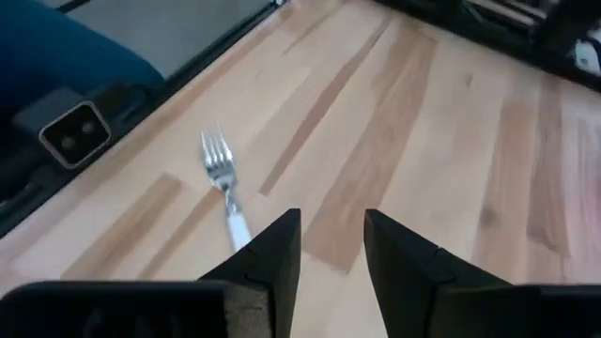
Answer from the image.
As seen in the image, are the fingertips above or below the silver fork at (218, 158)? below
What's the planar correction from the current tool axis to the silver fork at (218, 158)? 3.5 inches left and 1.2 inches down
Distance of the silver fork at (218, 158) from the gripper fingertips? around 7.4 inches
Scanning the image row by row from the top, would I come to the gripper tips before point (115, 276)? yes
